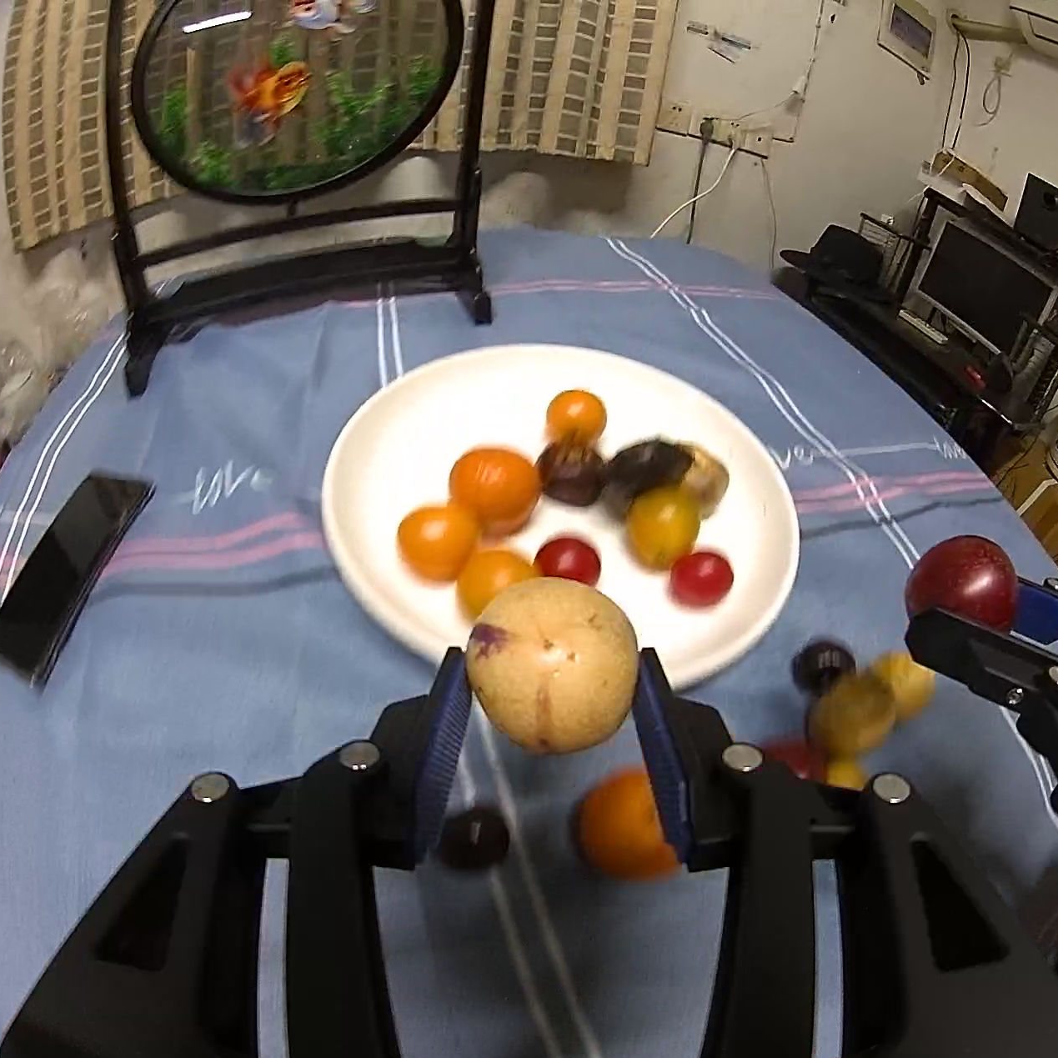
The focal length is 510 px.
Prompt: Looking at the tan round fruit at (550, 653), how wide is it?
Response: 3.7 centimeters.

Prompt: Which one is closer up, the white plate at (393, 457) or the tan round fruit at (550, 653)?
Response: The tan round fruit.

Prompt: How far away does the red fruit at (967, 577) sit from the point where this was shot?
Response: 10.8 centimeters.

